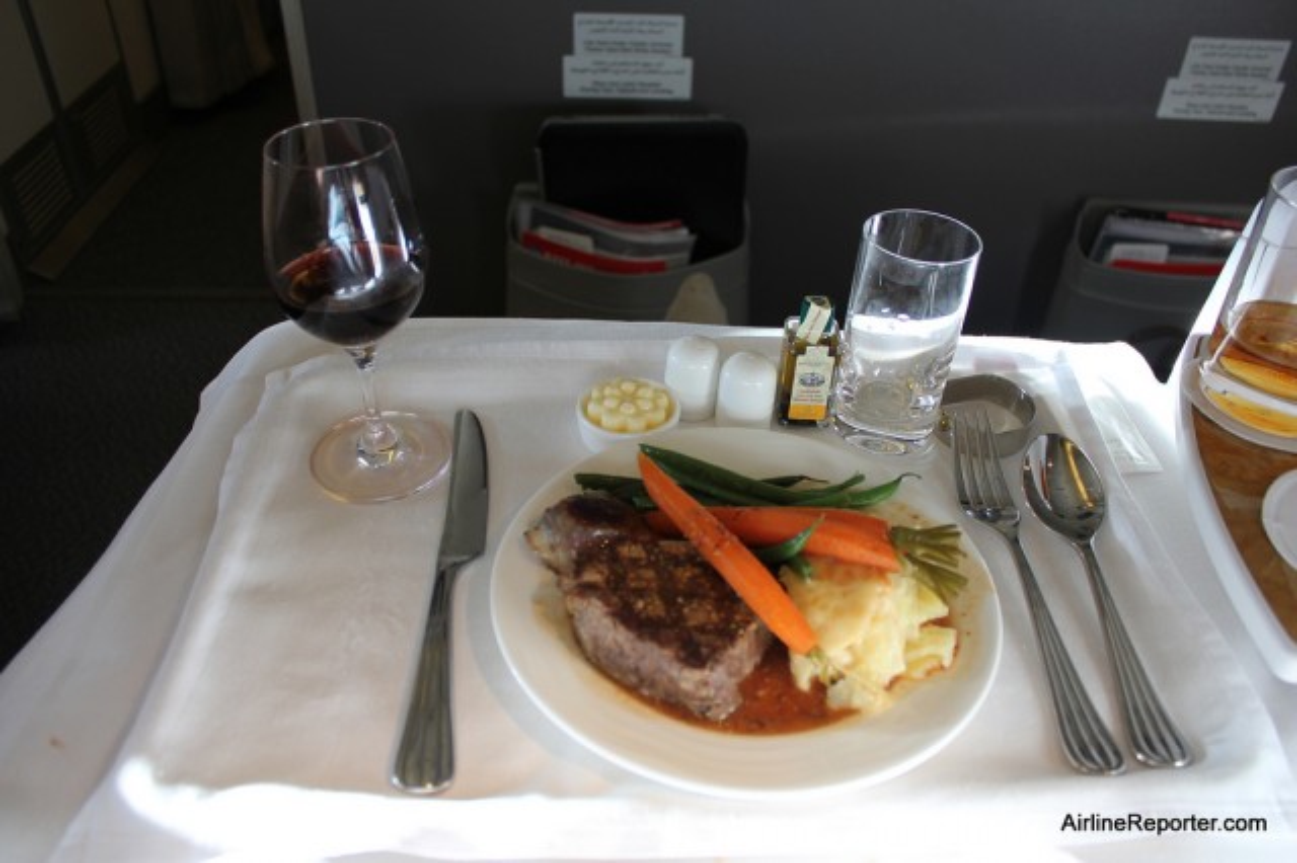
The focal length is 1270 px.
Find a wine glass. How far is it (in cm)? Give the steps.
Pixel: (351, 286)
Edge pixels: (323, 120), (388, 497)
Size in the image = sqrt((388 - 323)^2 + (497 - 120)^2) = 383 px
True size ≈ 17.7 cm
Depth = focal length * true size / size in the image = 1270 * 17.7 / 383 = 58.7 cm
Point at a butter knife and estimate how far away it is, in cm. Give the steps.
Pixel: (432, 669)
Edge pixels: (416, 791), (473, 414)
Size in the image = sqrt((473 - 416)^2 + (791 - 414)^2) = 381 px
True size ≈ 15.8 cm
Depth = focal length * true size / size in the image = 1270 * 15.8 / 381 = 52.7 cm
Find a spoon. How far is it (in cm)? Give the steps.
Pixel: (1079, 523)
Edge pixels: (1042, 434), (1168, 766)
Size in the image = sqrt((1168 - 1042)^2 + (766 - 434)^2) = 355 px
True size ≈ 17.0 cm
Depth = focal length * true size / size in the image = 1270 * 17.0 / 355 = 60.8 cm
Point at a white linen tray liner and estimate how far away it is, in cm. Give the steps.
Pixel: (527, 787)
Edge pixels: (179, 633), (1265, 714)
Size in the image = sqrt((1265 - 179)^2 + (714 - 633)^2) = 1089 px
True size ≈ 44.4 cm
Depth = focal length * true size / size in the image = 1270 * 44.4 / 1089 = 51.8 cm
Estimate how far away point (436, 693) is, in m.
0.517
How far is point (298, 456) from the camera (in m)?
0.635
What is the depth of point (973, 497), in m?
0.615
